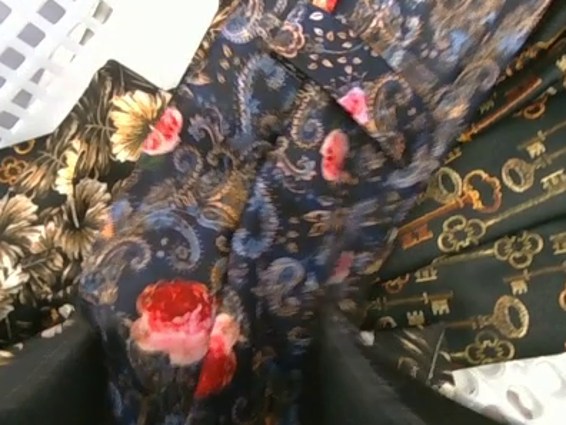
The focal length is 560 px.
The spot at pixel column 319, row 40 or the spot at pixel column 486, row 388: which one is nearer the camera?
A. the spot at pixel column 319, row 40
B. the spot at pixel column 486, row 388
A.
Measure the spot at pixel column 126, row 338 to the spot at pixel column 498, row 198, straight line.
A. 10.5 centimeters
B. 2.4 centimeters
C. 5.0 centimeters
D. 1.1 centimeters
A.
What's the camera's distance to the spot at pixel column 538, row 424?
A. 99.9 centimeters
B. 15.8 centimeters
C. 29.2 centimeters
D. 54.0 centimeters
B.
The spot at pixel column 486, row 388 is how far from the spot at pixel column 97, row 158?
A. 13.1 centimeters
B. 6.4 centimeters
A.
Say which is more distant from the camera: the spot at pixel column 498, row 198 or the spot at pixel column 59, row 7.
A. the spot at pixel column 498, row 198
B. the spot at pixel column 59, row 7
B.
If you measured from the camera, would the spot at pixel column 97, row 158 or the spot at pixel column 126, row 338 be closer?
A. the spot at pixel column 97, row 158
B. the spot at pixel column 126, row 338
B.
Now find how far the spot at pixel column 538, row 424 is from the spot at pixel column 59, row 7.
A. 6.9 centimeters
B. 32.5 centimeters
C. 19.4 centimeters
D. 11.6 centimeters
C.
